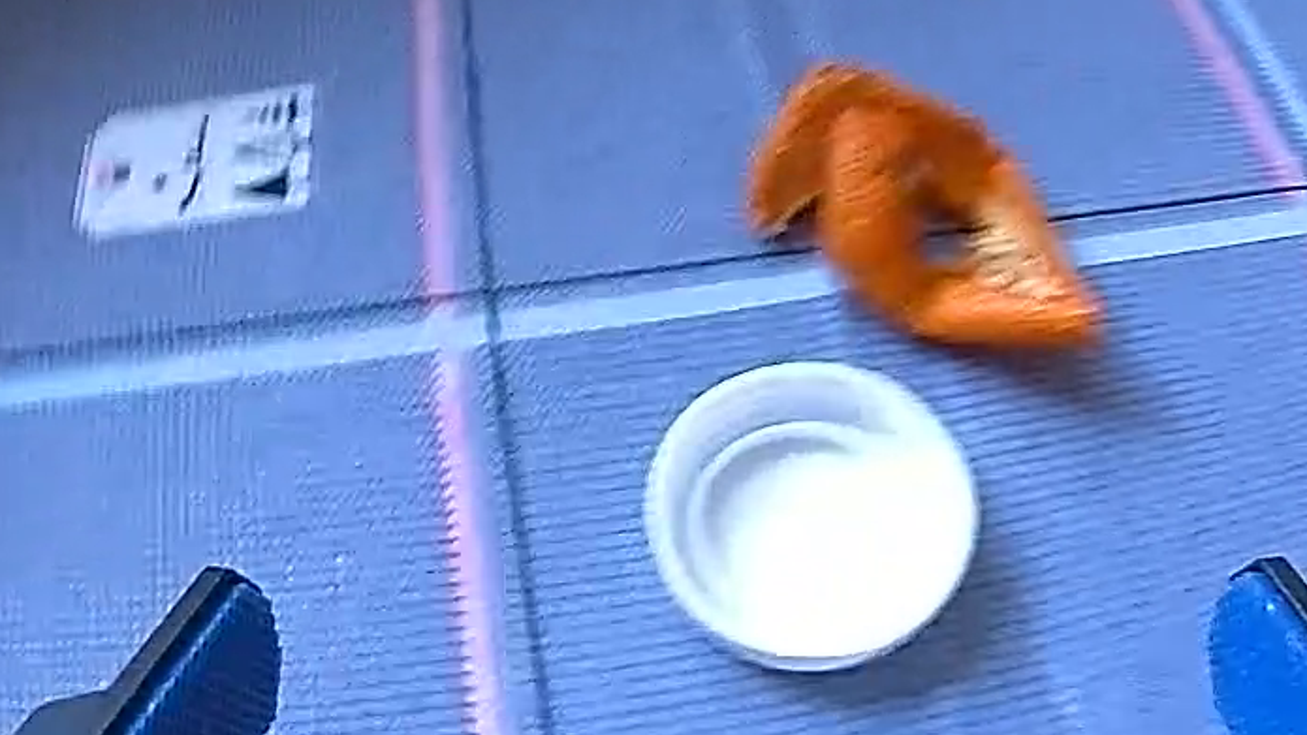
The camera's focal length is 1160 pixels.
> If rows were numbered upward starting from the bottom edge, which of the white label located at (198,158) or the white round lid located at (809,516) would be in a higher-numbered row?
The white label
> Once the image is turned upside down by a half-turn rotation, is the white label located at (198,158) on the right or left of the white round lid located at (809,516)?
Right
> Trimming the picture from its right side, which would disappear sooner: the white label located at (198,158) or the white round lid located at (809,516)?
The white round lid
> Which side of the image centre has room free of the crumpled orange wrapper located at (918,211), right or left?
Left
